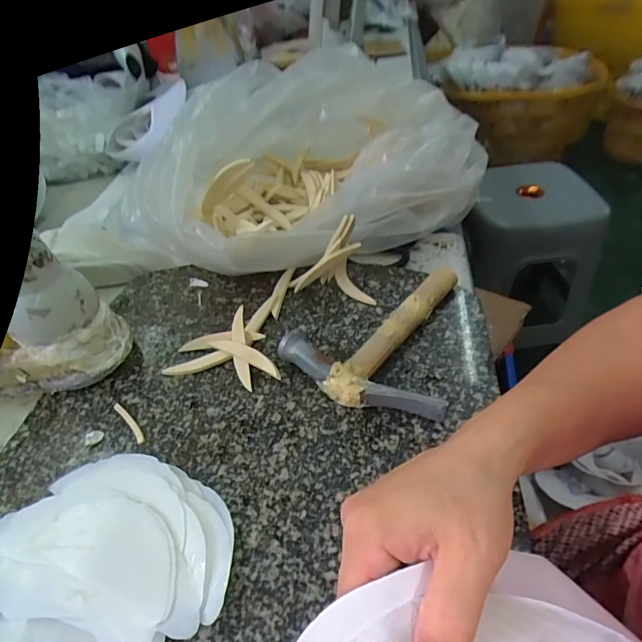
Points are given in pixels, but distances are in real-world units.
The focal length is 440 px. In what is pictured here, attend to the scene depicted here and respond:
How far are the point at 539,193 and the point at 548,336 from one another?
40.3 centimetres

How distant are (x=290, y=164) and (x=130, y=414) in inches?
14.74

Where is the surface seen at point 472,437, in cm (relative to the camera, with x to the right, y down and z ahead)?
(7.1, 5.4, 20.4)

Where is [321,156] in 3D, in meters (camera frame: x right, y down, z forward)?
(0.001, -0.216, 0.579)

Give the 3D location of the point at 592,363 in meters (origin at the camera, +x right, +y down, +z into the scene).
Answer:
(0.155, 0.024, 0.251)

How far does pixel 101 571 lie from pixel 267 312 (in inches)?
9.37

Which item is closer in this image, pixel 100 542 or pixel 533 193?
pixel 100 542

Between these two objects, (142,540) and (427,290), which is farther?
(427,290)

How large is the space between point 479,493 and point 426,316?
0.771 ft

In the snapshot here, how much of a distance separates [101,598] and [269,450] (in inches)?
5.16

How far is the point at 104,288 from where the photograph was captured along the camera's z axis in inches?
20.14

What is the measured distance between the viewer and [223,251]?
411 millimetres

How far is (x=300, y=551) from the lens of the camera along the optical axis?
0.28 m

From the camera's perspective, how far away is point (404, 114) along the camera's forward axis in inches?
21.49

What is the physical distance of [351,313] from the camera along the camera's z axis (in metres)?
0.42

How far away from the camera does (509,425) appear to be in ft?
0.69

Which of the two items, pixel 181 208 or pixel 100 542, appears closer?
pixel 100 542

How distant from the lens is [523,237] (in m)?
1.11

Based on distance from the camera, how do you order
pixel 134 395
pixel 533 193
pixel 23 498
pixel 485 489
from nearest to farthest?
pixel 485 489 < pixel 23 498 < pixel 134 395 < pixel 533 193

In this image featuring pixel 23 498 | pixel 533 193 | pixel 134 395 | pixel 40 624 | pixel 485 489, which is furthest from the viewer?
pixel 533 193

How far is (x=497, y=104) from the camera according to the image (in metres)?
1.60

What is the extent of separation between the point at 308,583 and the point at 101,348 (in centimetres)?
24.9

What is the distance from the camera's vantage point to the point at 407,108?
1.812 feet
